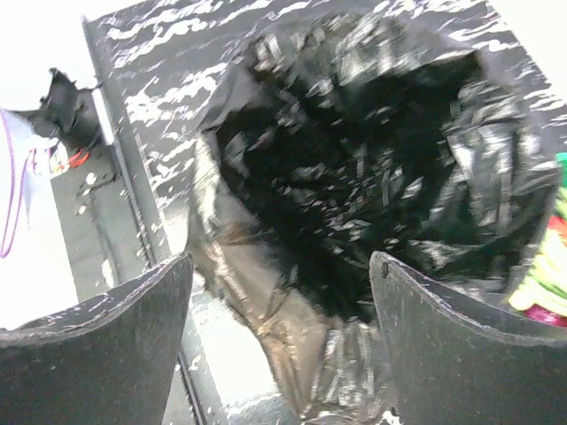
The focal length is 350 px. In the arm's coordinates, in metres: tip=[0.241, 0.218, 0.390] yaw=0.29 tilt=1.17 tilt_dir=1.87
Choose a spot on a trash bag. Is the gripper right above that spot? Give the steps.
Trash bag: at (359, 136)
Going straight down, the gripper lands at: (289, 282)
Error right in the picture ≈ 0.080 m
Error up in the picture ≈ 0.186 m
Picture right, in the arm's axes = (cos(yaw), sin(yaw)) = (cos(0.29), sin(0.29)) = (0.958, 0.286)
Picture up, in the arm's axes = (-sin(yaw), cos(yaw)) = (-0.286, 0.958)
Move = error right · picture right + error up · picture up = 0.080 · (0.958, 0.286) + 0.186 · (-0.286, 0.958) = (0.023, 0.201) m
Target = tip + move = (0.241, 0.218) + (0.023, 0.201) = (0.264, 0.419) m
Distance to move = √(0.023² + 0.201²) = 0.202 m
Lined up (within 0.02 m)? 0.202 ≥ 0.02, so no
